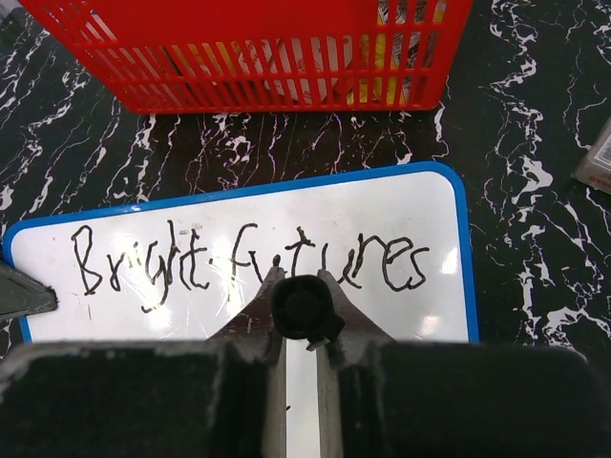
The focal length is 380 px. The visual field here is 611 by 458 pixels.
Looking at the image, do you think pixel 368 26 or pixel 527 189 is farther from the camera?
pixel 527 189

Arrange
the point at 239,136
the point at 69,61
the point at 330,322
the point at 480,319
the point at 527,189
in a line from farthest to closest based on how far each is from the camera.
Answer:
the point at 69,61, the point at 239,136, the point at 527,189, the point at 480,319, the point at 330,322

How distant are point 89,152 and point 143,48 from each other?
17.5 cm

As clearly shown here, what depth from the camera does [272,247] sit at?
0.225 meters

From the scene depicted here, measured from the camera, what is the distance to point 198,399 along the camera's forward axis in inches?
1.35

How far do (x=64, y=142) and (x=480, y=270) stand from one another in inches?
20.58

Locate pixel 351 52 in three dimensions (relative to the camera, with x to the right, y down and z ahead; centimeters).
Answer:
(4.1, -17.4, 35.9)

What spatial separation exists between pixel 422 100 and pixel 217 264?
11.15 inches

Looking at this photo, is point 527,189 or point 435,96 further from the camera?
point 435,96

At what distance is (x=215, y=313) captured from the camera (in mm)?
236

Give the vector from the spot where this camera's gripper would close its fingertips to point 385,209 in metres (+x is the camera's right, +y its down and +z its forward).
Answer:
(0.045, -0.033, 0.065)

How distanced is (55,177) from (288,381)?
16.21 inches

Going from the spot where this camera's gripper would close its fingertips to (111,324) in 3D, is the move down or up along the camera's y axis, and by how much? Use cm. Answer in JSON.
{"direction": "down", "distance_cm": 4.2}

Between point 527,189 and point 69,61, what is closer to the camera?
point 527,189

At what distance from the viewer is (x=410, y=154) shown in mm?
392

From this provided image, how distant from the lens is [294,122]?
0.439 m

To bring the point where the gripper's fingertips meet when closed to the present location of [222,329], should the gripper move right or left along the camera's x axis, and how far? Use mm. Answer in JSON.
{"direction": "left", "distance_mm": 20}

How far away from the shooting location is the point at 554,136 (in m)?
0.373

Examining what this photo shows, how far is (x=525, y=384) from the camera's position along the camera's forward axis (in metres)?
0.032

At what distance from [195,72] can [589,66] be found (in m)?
0.430

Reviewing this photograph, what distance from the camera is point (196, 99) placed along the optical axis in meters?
0.440

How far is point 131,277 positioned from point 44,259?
0.207 ft

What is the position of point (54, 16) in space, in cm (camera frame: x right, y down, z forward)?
(-24.2, -20.6, 35.1)

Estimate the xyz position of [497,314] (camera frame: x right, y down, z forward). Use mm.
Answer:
(155, 67, 305)

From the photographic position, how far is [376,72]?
0.359 meters

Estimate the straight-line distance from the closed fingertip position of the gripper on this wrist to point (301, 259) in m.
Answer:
0.075

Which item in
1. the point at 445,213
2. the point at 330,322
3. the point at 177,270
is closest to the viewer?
the point at 330,322
